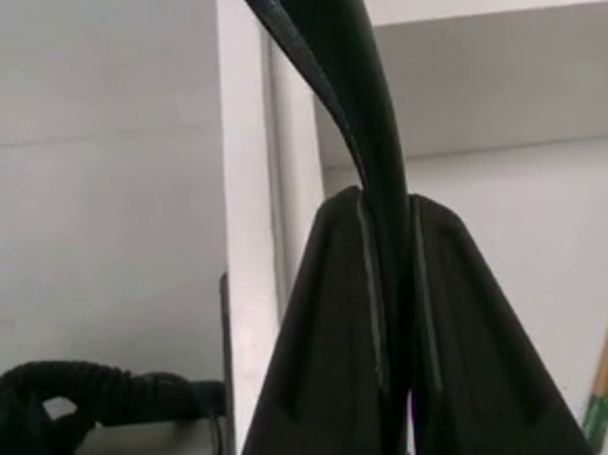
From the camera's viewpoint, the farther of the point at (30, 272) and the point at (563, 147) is the point at (30, 272).
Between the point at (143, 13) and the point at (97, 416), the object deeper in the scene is the point at (143, 13).
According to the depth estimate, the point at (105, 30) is 38.2 inches from the camera.
